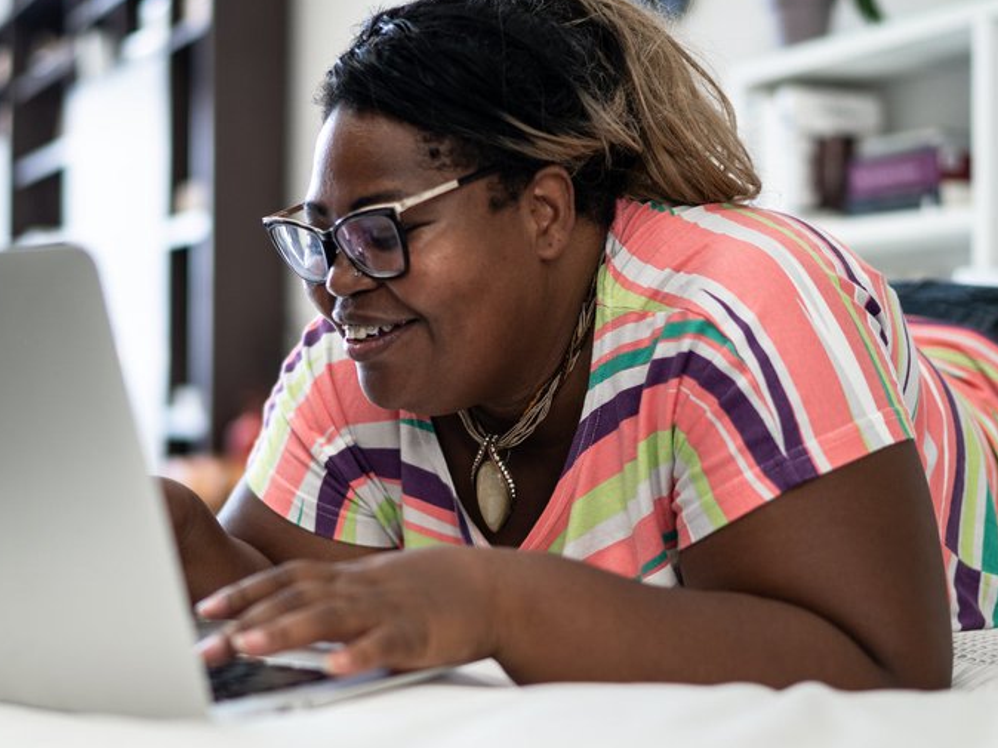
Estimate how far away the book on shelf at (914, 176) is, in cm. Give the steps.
Edges: (847, 178), (969, 162)
Physical size ≈ 20.5 cm
Apparent size = √((969 − 847)² + (178 − 162)²) = 123 px
Focal length ≈ 1470 px
Distance = focal length × physical size / apparent size = 1470 × 20.5 / 123 = 245.0 cm
